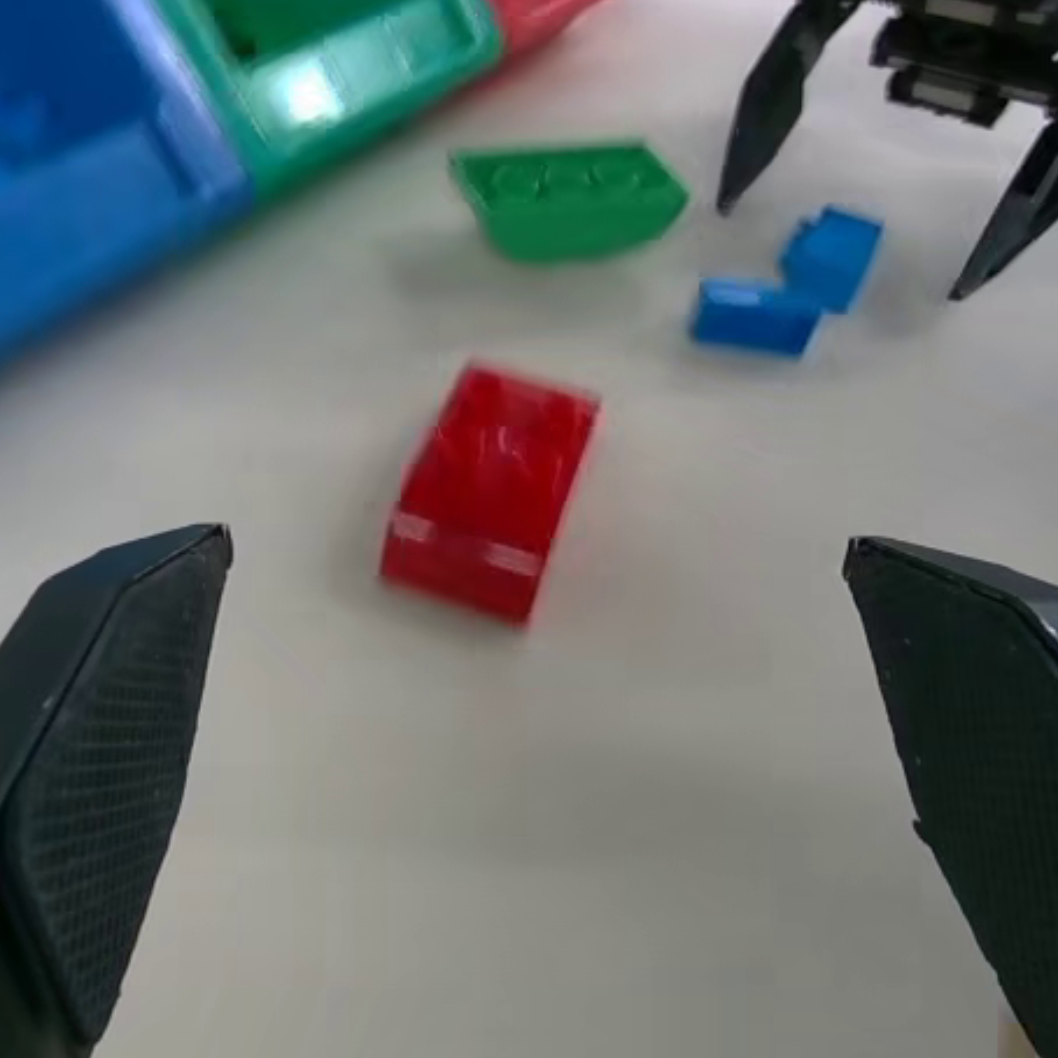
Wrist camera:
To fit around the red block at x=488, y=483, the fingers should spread 0.031m.
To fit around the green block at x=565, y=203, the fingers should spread 0.032m.
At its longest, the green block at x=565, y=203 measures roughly 0.059m.
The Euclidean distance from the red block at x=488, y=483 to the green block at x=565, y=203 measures 0.101m.
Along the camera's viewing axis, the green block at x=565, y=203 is 0.246m out.
